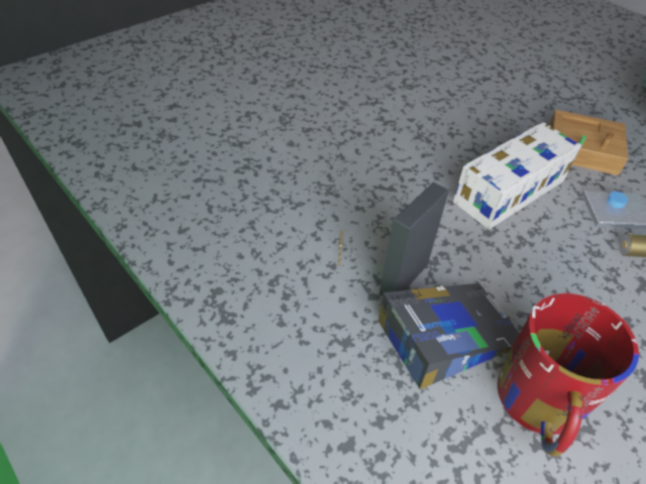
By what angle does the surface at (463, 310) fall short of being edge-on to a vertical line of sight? Around 69°
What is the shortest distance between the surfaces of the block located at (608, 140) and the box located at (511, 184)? Around 2cm
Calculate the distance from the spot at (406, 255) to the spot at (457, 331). Around 9cm
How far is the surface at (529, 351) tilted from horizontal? Around 90°
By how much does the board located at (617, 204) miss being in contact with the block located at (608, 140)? Around 4cm
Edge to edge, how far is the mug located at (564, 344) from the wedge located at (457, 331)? Around 1cm
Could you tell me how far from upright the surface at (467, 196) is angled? Around 0°
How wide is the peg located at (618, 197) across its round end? Around 2cm
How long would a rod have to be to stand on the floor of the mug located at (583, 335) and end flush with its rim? Around 10cm
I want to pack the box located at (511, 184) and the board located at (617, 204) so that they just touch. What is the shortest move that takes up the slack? Around 3cm
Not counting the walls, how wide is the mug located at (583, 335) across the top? Around 7cm
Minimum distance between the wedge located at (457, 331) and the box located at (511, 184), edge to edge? Around 8cm
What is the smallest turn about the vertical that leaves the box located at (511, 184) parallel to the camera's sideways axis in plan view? Around 37°
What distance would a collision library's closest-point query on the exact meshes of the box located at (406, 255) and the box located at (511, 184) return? Around 10cm
